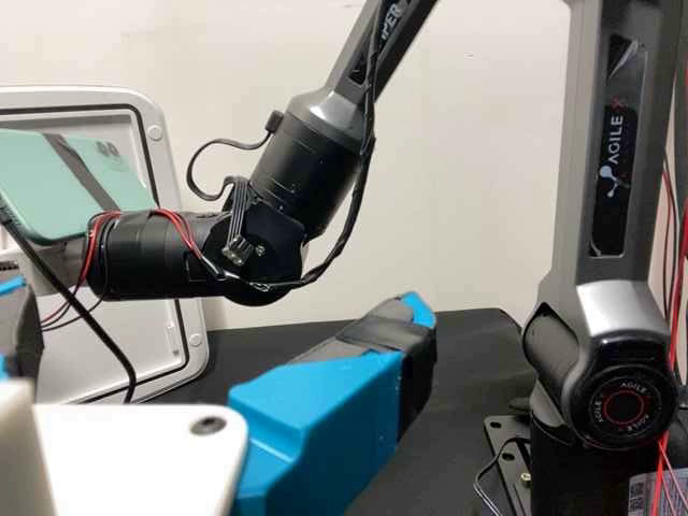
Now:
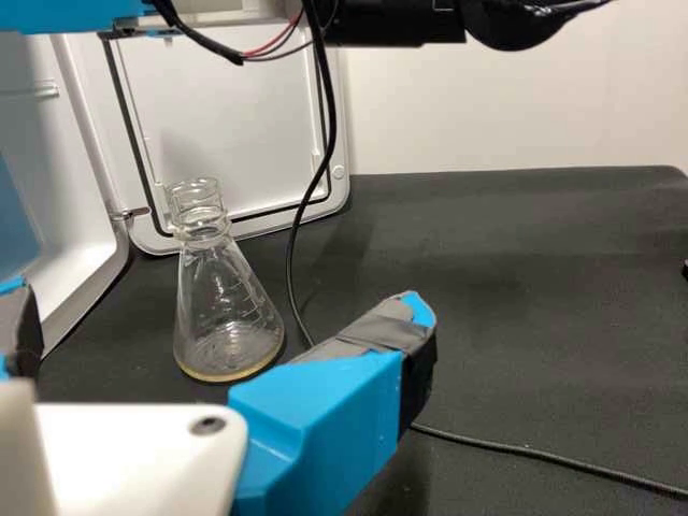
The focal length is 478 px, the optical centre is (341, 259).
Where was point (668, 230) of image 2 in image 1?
[482, 380]
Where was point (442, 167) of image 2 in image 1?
[306, 317]
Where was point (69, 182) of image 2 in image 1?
out of view
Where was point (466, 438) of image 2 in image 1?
out of view
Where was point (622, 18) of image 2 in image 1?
[434, 194]
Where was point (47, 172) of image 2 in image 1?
out of view
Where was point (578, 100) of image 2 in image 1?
[412, 257]
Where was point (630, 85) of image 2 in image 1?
[451, 244]
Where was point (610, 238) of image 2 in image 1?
[435, 392]
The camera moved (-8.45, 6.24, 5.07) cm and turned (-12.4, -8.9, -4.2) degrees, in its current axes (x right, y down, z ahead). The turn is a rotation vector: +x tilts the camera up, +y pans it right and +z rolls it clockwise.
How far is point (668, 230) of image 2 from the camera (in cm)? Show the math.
Match in image 1: (482, 380)
Lens distortion: too large to triangulate
Depth by eye: about 47.8 cm
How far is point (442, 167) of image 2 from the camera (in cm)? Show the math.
Match in image 1: (306, 317)
Lens distortion: small
Corrected for the turn = (306, 317) rotated by (12.4, 8.9, 4.2) degrees = (380, 213)
Shift in x = 380 - 442 = -62 px
Pixels from centre = 380 - 341 = 39 px
Depth = (focal length * move right - pixels from centre * move ahead) / shift = (478 * (-8.45) - 39 * 5.07) / (-62) = (-4039.1 - 197.73) / (-62) = -4236.83 / (-62) = 68.3 cm
